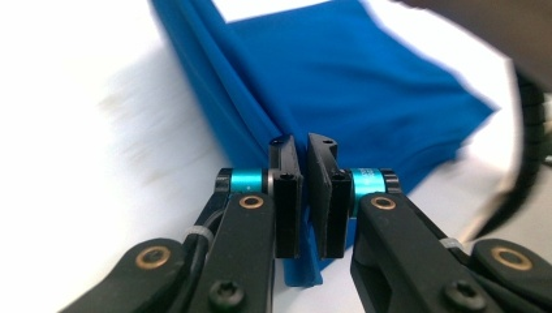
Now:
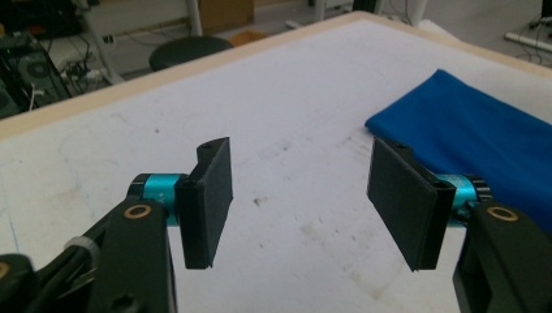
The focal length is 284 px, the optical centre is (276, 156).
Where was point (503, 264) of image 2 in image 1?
on the gripper
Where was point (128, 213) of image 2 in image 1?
on the gripper
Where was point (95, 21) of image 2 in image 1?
out of view
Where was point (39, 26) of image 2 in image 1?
out of view
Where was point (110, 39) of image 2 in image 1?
out of view
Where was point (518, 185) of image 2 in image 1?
[379, 108]
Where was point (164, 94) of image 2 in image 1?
out of view
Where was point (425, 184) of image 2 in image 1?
on the gripper
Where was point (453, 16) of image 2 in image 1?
out of view
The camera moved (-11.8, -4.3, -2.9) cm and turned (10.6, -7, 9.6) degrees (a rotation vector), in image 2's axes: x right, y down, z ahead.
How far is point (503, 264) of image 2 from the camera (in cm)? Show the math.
In image 1: it moves with the camera, so can't triangulate
Depth ≈ 5.5 cm
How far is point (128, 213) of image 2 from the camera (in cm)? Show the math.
In image 1: it moves with the camera, so can't triangulate
Depth ≈ 6.7 cm
